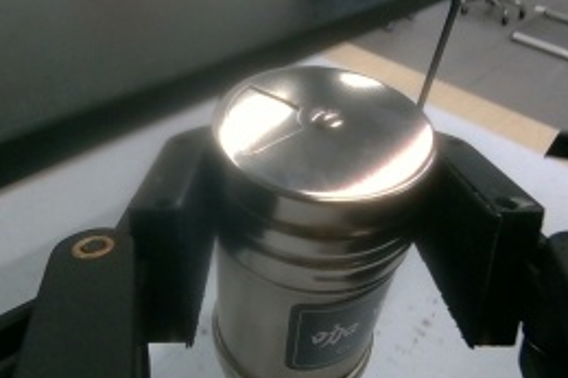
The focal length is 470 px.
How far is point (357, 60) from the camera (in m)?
0.70
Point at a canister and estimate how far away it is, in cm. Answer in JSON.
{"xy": [317, 237], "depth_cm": 6.7}
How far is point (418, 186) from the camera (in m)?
0.07
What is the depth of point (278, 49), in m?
0.18
